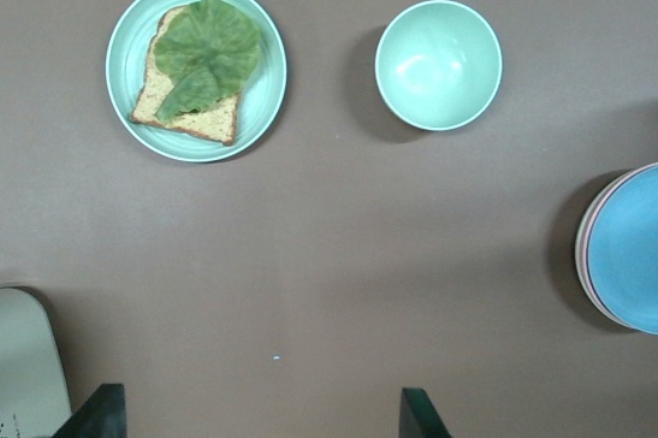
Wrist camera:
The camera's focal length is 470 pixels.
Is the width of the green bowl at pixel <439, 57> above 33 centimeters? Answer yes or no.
No.
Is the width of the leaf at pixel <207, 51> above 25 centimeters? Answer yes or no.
No.
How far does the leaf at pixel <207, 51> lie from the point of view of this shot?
Roughly 50.7 centimeters.
